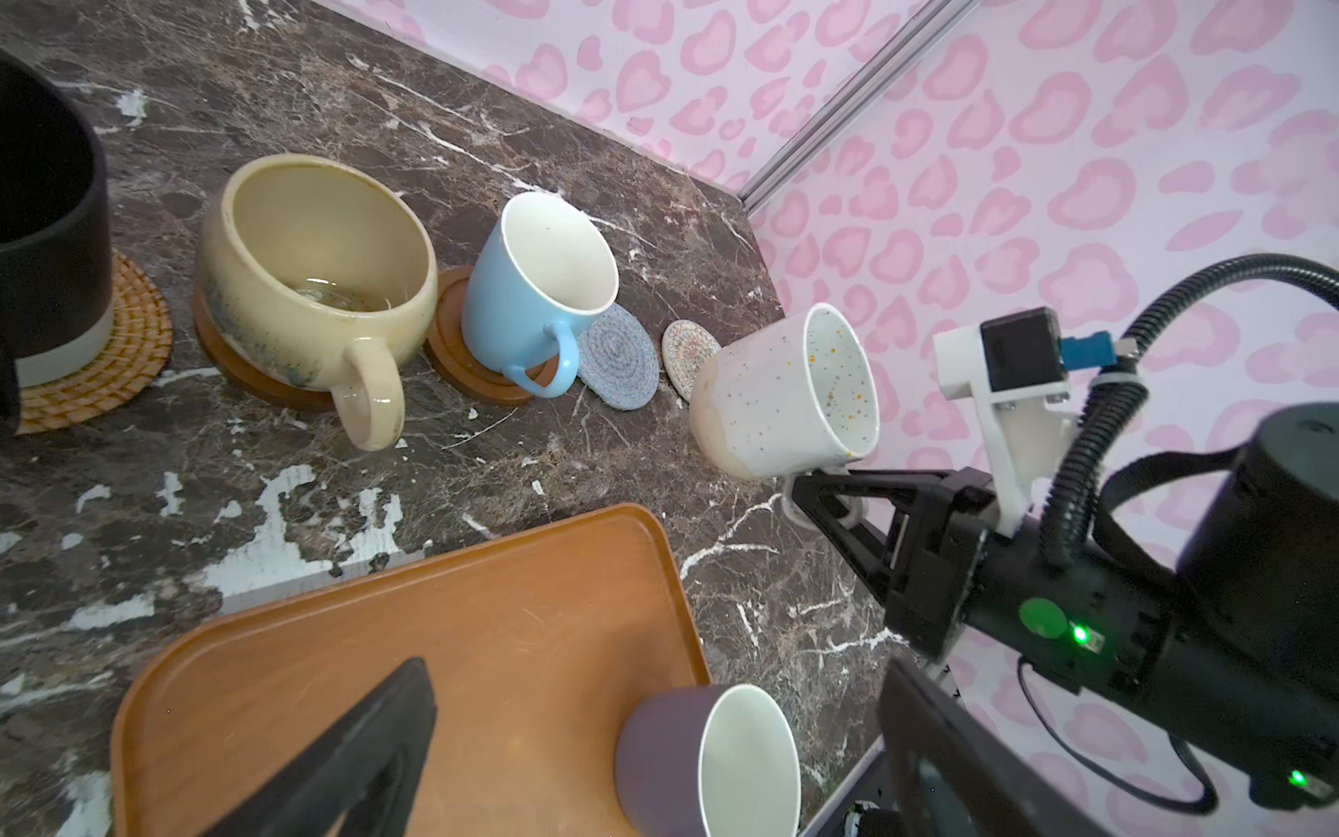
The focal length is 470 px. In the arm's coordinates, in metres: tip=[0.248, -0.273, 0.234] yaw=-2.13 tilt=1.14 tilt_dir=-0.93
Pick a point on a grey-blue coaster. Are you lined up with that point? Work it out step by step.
Grey-blue coaster: at (621, 361)
Spot straight below the gripper: (374, 712)
Error right in the picture ≈ 0.136 m
Error up in the picture ≈ 0.268 m
Picture right, in the arm's axes = (cos(yaw), sin(yaw)) = (cos(-2.13), sin(-2.13)) = (-0.531, -0.848)
Picture up, in the arm's axes = (-sin(yaw), cos(yaw)) = (0.848, -0.531)
Move = error right · picture right + error up · picture up = 0.136 · (-0.531, -0.848) + 0.268 · (0.848, -0.531) = (0.155, -0.258) m
New position = tip + move = (0.248, -0.273) + (0.155, -0.258) = (0.403, -0.531) m
Length of the move = √(0.155² + (-0.258)²) = 0.301 m
Lined up (within 0.02 m)? 0.301 ≥ 0.02, so no
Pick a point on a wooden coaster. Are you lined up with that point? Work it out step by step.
Wooden coaster: at (457, 367)
Spot straight below the gripper: (374, 712)
Error right in the picture ≈ -0.003 m
Error up in the picture ≈ 0.197 m
Picture right, in the arm's axes = (cos(yaw), sin(yaw)) = (cos(-2.13), sin(-2.13)) = (-0.531, -0.848)
Picture up, in the arm's axes = (-sin(yaw), cos(yaw)) = (0.848, -0.531)
Move = error right · picture right + error up · picture up = -0.003 · (-0.531, -0.848) + 0.197 · (0.848, -0.531) = (0.169, -0.102) m
New position = tip + move = (0.248, -0.273) + (0.169, -0.102) = (0.417, -0.375) m
Length of the move = √(0.169² + (-0.102)²) = 0.197 m
Lined up (within 0.02 m)? 0.197 ≥ 0.02, so no
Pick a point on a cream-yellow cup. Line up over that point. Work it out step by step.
Cream-yellow cup: at (318, 263)
Spot straight below the gripper: (374, 712)
Error right in the picture ≈ -0.096 m
Error up in the picture ≈ 0.209 m
Picture right, in the arm's axes = (cos(yaw), sin(yaw)) = (cos(-2.13), sin(-2.13)) = (-0.531, -0.848)
Picture up, in the arm's axes = (-sin(yaw), cos(yaw)) = (0.848, -0.531)
Move = error right · picture right + error up · picture up = -0.096 · (-0.531, -0.848) + 0.209 · (0.848, -0.531) = (0.228, -0.030) m
New position = tip + move = (0.248, -0.273) + (0.228, -0.030) = (0.476, -0.303) m
Length of the move = √(0.228² + (-0.030)²) = 0.230 m
Lined up already (within 0.02 m)? 0.230 ≥ 0.02, so no
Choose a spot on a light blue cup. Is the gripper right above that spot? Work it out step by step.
Light blue cup: at (560, 254)
Spot straight below the gripper: (374, 712)
Error right in the picture ≈ 0.029 m
Error up in the picture ≈ 0.261 m
Picture right, in the arm's axes = (cos(yaw), sin(yaw)) = (cos(-2.13), sin(-2.13)) = (-0.531, -0.848)
Picture up, in the arm's axes = (-sin(yaw), cos(yaw)) = (0.848, -0.531)
Move = error right · picture right + error up · picture up = 0.029 · (-0.531, -0.848) + 0.261 · (0.848, -0.531) = (0.206, -0.163) m
New position = tip + move = (0.248, -0.273) + (0.206, -0.163) = (0.454, -0.436) m
Length of the move = √(0.206² + (-0.163)²) = 0.263 m
Lined up (within 0.02 m)? 0.263 ≥ 0.02, so no
